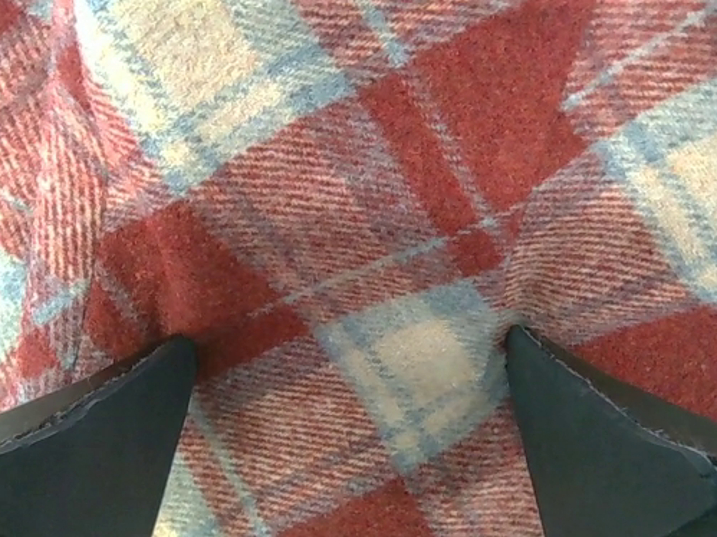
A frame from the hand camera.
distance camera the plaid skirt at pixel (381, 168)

Approximately 13.2 cm.

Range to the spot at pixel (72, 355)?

Approximately 14.3 cm.

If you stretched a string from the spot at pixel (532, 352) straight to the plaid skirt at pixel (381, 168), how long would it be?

Approximately 5.4 cm.

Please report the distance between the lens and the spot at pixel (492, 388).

Approximately 14.4 cm.

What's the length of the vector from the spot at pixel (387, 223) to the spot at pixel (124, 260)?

Approximately 6.5 cm.

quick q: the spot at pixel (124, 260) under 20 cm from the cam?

Yes.

